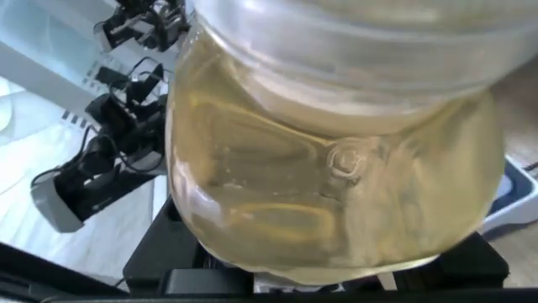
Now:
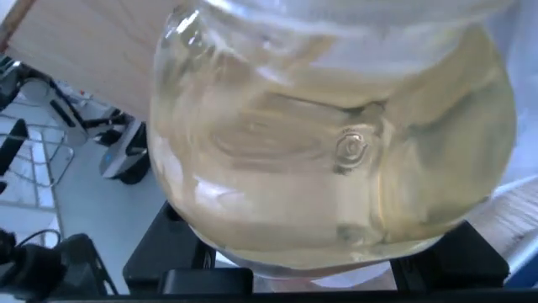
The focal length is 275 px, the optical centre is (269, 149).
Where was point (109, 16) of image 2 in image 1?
out of view
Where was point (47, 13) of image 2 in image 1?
out of view
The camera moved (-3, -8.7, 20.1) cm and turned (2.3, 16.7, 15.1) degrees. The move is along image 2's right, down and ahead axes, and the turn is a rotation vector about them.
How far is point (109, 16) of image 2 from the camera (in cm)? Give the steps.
Match in image 1: out of view, so can't triangulate
Estimated depth ≈ 45.8 cm
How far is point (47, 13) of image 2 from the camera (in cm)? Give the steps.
Match in image 1: out of view, so can't triangulate
Estimated depth ≈ 41.7 cm
